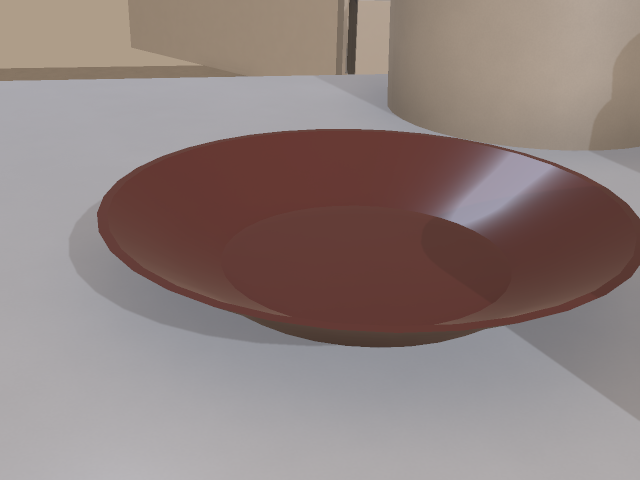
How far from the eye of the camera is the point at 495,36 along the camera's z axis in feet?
1.233

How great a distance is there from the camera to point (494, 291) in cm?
23.9

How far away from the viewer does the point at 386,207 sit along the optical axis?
11.85 inches

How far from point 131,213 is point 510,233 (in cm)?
12.7

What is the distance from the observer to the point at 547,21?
365mm

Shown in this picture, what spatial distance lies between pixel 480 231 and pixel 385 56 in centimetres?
92.3

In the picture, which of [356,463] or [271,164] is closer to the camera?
[356,463]

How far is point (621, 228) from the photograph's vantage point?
240 mm

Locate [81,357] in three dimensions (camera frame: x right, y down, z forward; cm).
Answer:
(-6.2, 3.1, 20.7)

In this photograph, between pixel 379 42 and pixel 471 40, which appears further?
pixel 379 42

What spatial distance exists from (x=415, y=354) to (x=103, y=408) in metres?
0.081

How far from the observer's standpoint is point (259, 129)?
41.1cm

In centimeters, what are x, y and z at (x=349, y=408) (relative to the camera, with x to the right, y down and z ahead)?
(0.7, 4.0, 18.9)

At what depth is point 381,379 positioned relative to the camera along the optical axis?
0.660ft

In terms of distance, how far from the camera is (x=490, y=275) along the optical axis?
0.816 ft

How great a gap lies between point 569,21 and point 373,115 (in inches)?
4.70

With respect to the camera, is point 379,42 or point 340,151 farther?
point 379,42
